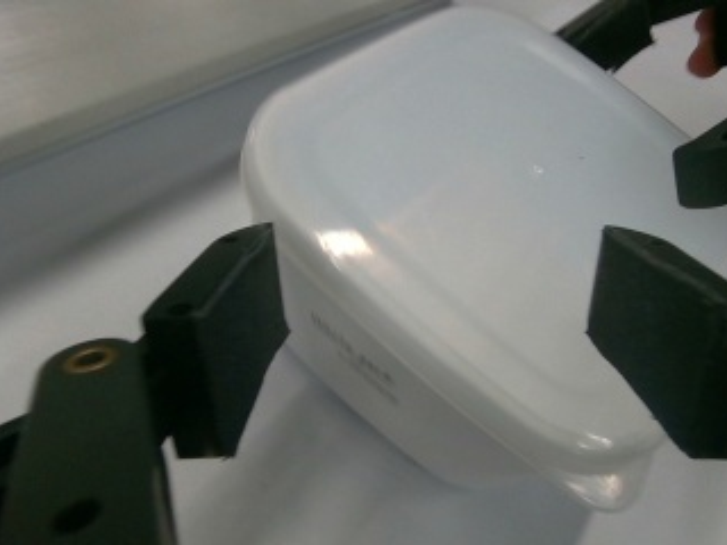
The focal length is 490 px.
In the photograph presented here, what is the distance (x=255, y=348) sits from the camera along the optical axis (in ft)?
0.306

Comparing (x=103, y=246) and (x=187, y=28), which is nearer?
(x=103, y=246)

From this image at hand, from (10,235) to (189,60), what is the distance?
9.0 centimetres

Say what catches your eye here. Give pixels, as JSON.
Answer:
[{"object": "tub", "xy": [469, 228]}]

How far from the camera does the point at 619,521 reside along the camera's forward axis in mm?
145

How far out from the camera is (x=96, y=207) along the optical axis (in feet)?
0.564

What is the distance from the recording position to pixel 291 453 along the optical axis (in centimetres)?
14.0

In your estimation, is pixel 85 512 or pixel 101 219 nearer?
pixel 85 512

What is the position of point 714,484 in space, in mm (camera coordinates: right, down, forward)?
(120, 73, 157)

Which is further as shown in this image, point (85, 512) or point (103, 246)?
point (103, 246)

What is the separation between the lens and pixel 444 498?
14.0 centimetres

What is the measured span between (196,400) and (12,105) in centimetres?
14.5

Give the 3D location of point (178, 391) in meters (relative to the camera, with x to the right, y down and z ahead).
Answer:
(-0.028, 0.018, 0.078)

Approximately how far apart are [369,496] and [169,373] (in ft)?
0.268

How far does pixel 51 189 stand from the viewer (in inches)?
6.77

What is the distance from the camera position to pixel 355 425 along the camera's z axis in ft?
0.482

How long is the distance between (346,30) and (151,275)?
0.527 feet

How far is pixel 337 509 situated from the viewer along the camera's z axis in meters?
0.133
